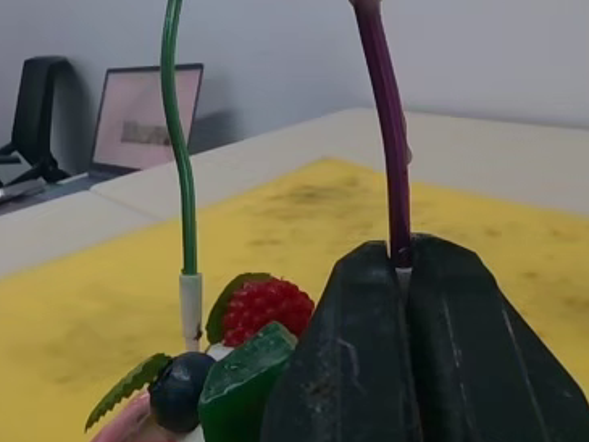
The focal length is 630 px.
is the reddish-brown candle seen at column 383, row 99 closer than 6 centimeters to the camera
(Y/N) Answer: N.
